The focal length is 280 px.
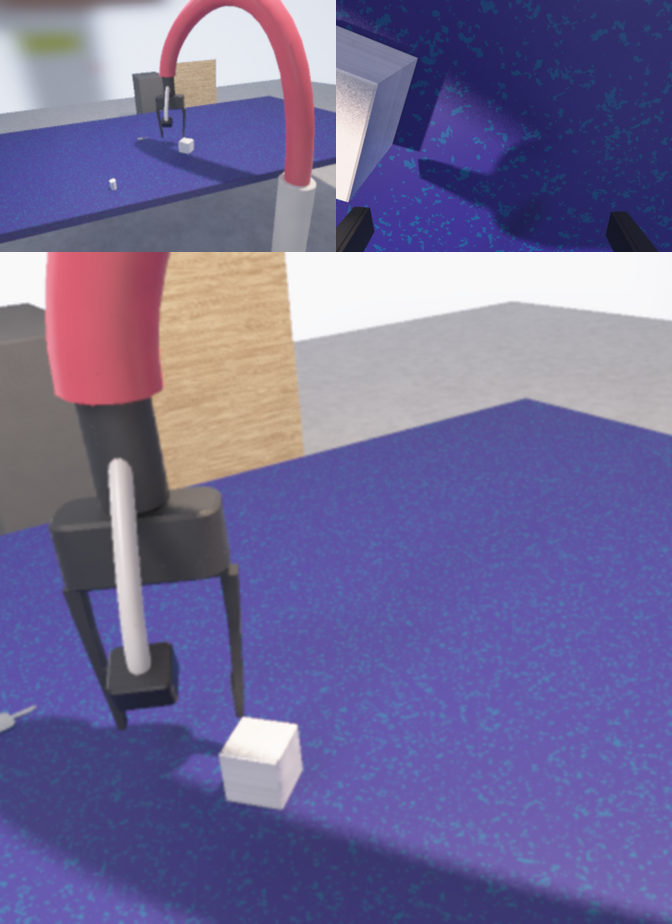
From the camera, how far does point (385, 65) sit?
0.092 meters

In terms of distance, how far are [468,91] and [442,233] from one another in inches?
3.19

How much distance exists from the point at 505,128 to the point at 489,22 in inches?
1.82

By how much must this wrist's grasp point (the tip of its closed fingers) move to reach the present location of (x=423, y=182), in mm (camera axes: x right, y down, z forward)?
(-36, -6, 40)

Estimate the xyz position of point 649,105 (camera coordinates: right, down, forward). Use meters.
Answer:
(0.064, -0.009, 0.127)

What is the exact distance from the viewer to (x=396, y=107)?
110mm

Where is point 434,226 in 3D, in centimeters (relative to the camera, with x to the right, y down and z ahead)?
(-3.7, 5.5, 15.1)

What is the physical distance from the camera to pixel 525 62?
11.8 cm

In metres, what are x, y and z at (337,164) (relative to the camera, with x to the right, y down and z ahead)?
(-0.051, 0.012, 0.085)

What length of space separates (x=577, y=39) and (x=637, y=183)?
7.9 centimetres

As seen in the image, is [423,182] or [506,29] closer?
[506,29]

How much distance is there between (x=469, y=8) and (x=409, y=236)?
121 mm

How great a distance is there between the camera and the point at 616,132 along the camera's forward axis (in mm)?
131

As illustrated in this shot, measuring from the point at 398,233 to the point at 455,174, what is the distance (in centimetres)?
5.1

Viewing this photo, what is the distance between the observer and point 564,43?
0.378ft

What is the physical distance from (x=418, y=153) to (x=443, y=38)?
5.5 cm

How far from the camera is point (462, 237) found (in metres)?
0.154

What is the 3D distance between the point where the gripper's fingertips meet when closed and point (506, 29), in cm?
7.4

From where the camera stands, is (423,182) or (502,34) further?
(423,182)

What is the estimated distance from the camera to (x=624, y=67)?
0.392ft

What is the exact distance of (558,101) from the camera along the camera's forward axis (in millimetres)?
125

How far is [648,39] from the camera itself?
0.379 feet
